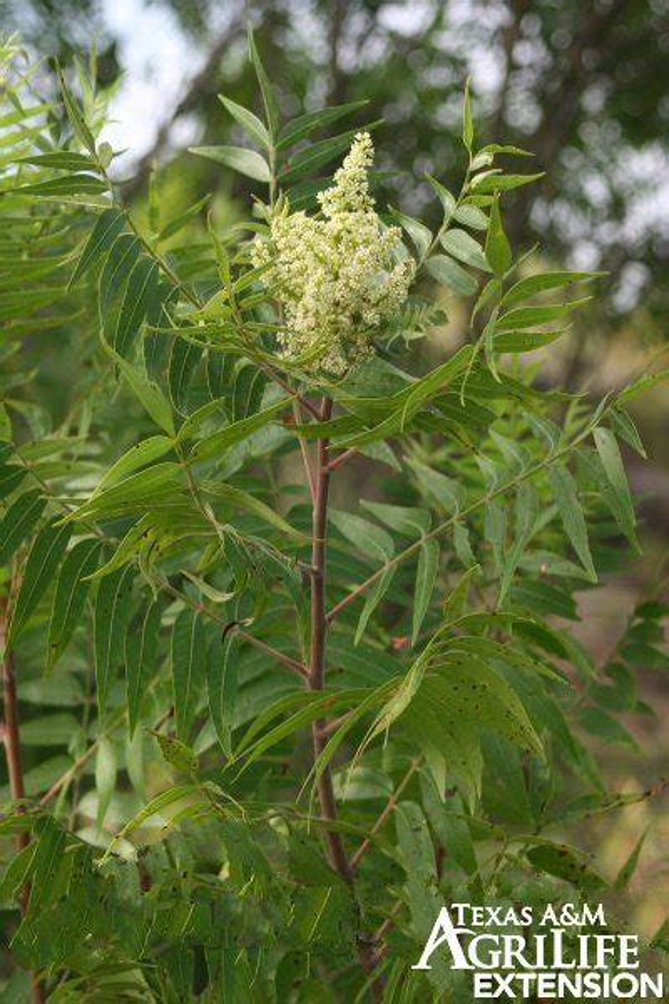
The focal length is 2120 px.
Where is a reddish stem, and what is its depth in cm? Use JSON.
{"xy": [321, 665], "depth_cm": 108.5}
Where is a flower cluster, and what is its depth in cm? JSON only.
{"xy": [335, 271], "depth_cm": 99.9}
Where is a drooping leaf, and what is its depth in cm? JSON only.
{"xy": [111, 631], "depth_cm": 109.1}
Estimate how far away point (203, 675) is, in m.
1.118
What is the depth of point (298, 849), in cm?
106.4
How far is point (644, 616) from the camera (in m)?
1.369
